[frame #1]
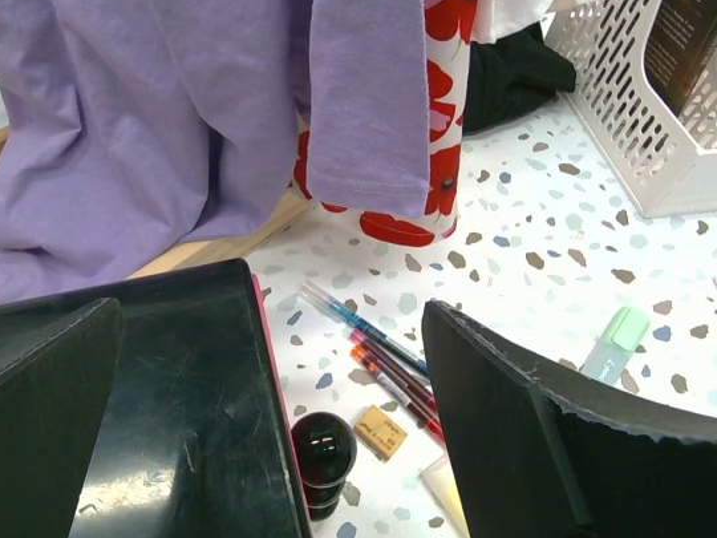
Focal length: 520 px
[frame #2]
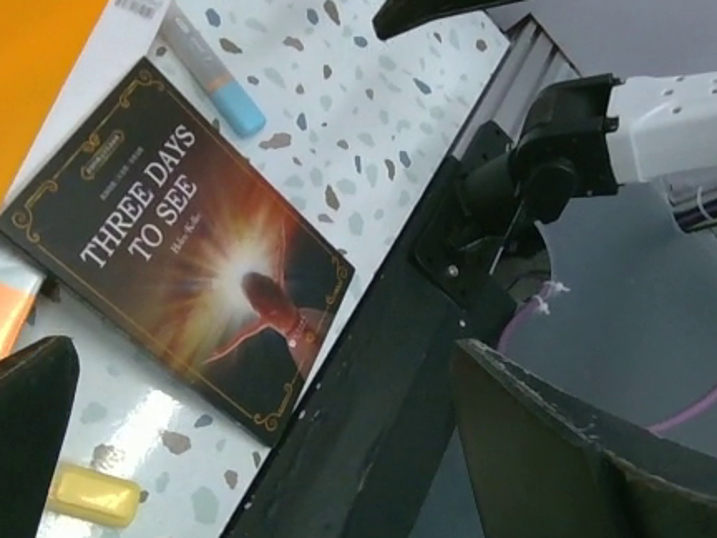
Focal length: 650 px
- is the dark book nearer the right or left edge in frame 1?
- Right.
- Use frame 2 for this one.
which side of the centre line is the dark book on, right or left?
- Left.
